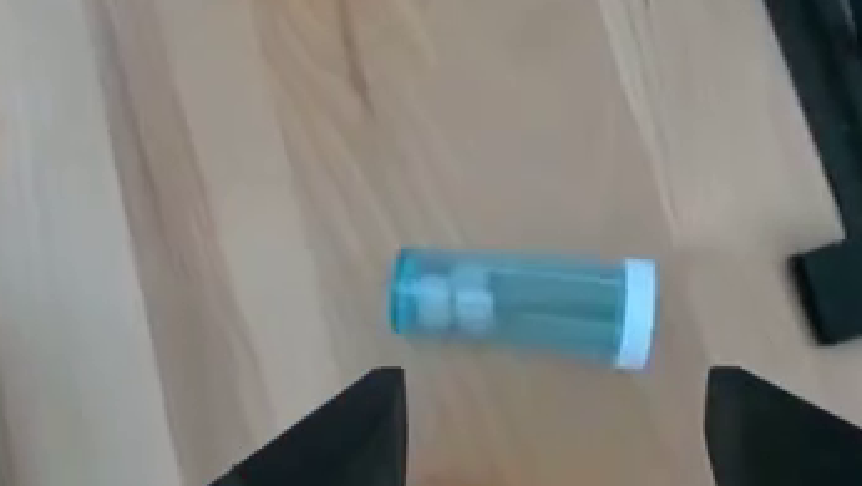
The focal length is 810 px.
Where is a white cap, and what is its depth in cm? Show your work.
Location: (639, 322)
Endpoints: (633, 370), (642, 261)
Span in pixels = √((642 - 633)² + (370 - 261)²) = 109 px
Actual span ≈ 2.6 cm
Depth = focal length · actual span / span in pixels = 810 · 2.6 / 109 = 19.3 cm
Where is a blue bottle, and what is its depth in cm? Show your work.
Location: (556, 305)
Endpoints: (389, 301), (653, 316)
Span in pixels = √((653 - 389)² + (316 - 301)²) = 264 px
Actual span ≈ 6.2 cm
Depth = focal length · actual span / span in pixels = 810 · 6.2 / 264 = 19.0 cm
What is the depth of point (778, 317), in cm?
20.9
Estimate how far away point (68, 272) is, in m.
0.216
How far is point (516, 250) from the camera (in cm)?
21.3
